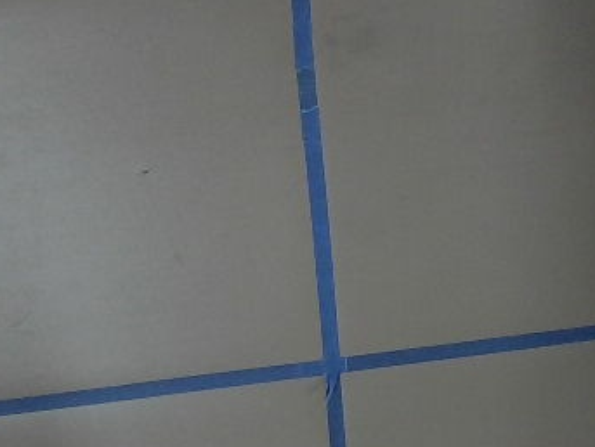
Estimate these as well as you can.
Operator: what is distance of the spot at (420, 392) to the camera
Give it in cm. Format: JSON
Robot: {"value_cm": 49.3}
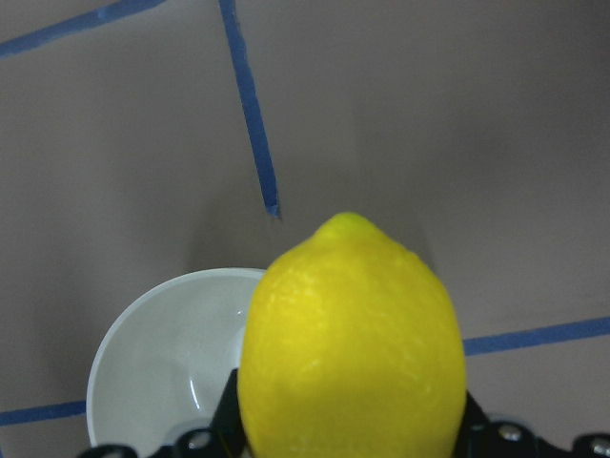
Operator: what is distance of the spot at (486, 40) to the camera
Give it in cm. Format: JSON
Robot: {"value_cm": 22.6}
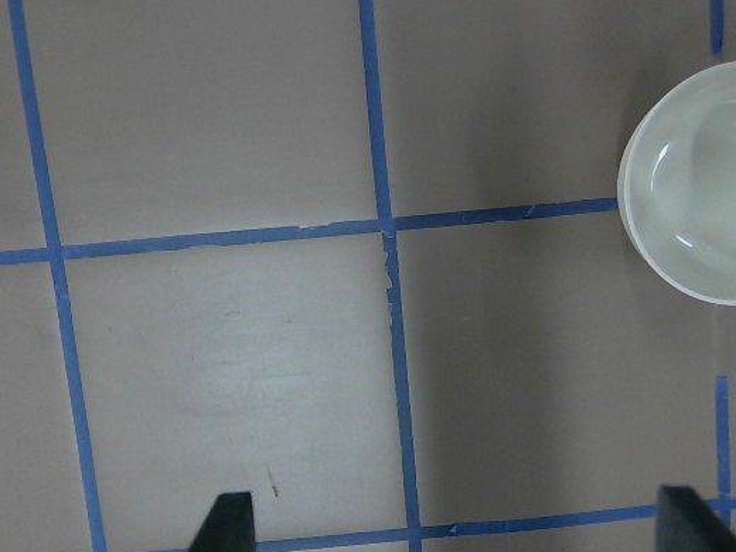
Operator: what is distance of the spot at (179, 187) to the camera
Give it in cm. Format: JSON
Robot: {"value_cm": 47.3}
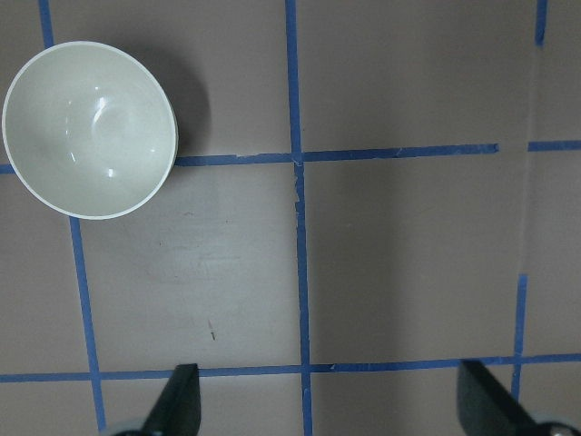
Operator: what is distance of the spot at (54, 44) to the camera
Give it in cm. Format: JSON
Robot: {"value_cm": 42.1}
